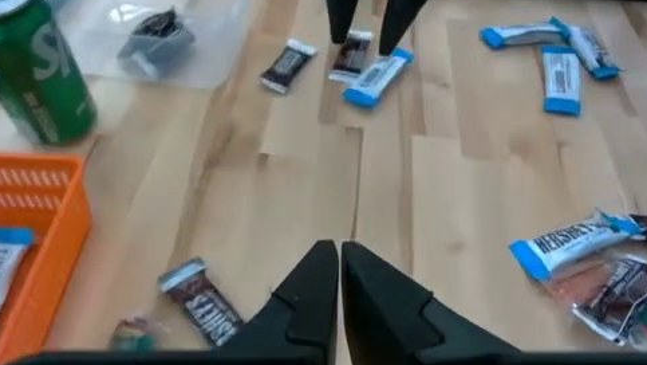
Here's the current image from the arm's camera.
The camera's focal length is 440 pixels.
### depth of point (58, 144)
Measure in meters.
0.352 m from the camera.

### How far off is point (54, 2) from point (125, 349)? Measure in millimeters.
Around 404 mm.

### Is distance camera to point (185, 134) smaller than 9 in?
No.

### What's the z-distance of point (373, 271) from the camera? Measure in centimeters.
It's about 8.7 cm away.

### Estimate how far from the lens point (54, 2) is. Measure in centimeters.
Maybe 46.0 cm.

